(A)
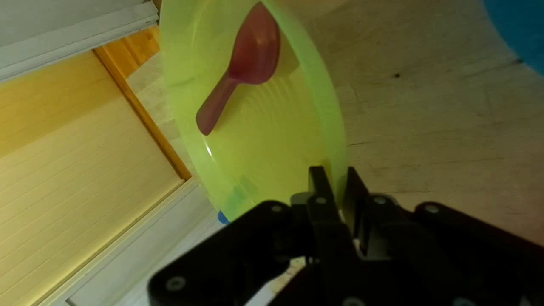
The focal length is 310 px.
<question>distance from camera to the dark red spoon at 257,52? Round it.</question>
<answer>20 cm</answer>
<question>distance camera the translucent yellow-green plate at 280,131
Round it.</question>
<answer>25 cm</answer>
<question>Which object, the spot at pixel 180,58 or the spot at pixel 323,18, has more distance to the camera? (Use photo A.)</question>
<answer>the spot at pixel 180,58</answer>
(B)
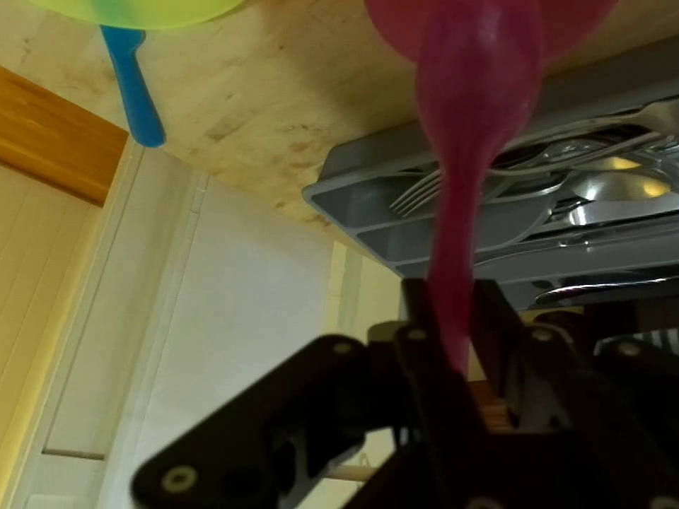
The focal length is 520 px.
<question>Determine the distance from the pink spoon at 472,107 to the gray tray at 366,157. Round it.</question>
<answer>19 cm</answer>
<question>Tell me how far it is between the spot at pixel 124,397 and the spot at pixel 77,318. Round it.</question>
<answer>28 cm</answer>
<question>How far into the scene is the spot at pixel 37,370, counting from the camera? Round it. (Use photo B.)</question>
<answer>234 cm</answer>
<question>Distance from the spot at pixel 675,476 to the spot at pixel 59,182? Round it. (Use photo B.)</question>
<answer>278 cm</answer>
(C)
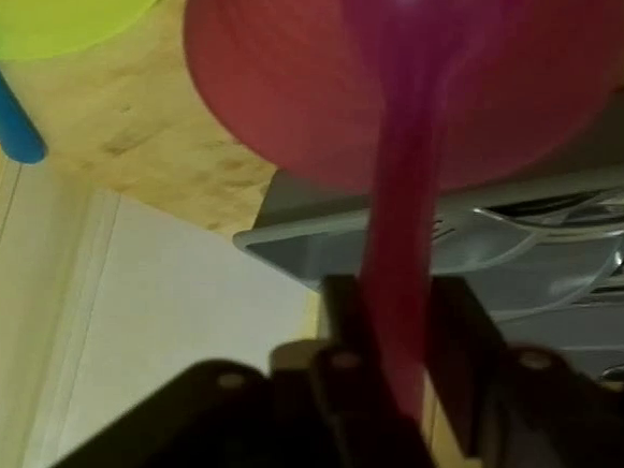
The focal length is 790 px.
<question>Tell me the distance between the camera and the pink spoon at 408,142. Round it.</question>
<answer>16 cm</answer>
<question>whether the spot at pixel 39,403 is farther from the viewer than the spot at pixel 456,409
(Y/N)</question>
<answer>Y</answer>
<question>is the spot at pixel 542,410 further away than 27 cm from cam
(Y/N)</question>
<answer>N</answer>
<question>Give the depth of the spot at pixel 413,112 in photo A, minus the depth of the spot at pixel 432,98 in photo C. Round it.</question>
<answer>3 cm</answer>
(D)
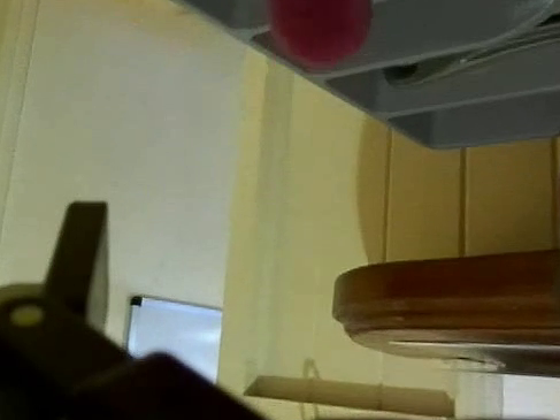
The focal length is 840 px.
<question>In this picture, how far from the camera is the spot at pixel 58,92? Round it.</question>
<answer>185 cm</answer>
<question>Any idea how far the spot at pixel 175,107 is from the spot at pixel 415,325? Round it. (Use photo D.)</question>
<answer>157 cm</answer>
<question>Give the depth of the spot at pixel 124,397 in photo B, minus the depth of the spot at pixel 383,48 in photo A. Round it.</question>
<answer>140 cm</answer>
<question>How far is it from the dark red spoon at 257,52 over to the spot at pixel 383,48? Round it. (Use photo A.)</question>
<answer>8 cm</answer>
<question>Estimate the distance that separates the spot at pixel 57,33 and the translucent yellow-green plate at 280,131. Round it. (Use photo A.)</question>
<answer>157 cm</answer>
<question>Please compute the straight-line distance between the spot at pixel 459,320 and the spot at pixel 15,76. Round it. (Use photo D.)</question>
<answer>150 cm</answer>
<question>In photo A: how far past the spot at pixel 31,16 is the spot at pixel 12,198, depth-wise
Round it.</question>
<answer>75 cm</answer>
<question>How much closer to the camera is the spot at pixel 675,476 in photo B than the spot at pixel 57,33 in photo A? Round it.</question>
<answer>130 cm</answer>
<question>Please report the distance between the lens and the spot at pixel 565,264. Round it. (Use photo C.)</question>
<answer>39 cm</answer>
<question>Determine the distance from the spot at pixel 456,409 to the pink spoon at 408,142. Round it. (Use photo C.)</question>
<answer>5 cm</answer>
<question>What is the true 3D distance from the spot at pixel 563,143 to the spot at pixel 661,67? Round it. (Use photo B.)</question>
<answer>6 cm</answer>
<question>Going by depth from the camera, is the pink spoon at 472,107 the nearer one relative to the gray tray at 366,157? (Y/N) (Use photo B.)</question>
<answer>Y</answer>
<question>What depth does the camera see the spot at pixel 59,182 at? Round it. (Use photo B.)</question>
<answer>247 cm</answer>
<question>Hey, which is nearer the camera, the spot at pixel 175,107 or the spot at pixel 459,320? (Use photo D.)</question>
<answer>the spot at pixel 459,320</answer>
